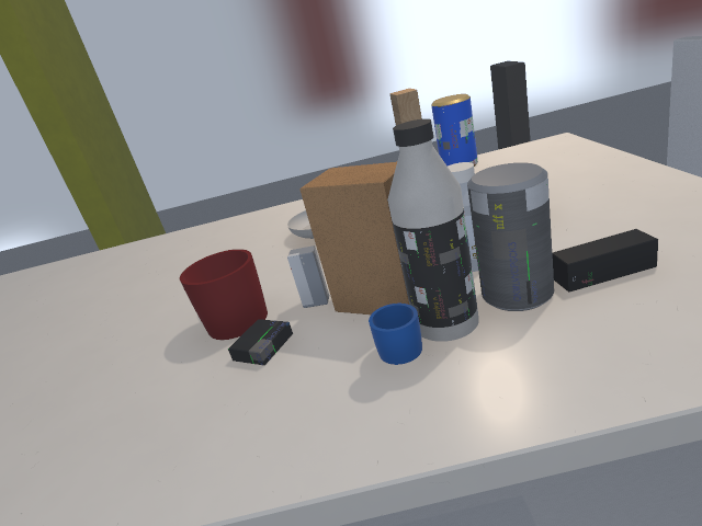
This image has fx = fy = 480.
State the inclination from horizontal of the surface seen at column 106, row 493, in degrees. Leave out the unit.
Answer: 0
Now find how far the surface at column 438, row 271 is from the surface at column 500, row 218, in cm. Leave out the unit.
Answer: 7
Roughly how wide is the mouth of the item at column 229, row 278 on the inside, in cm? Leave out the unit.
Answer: 7
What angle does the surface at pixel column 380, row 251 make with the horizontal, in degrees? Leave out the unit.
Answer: 90
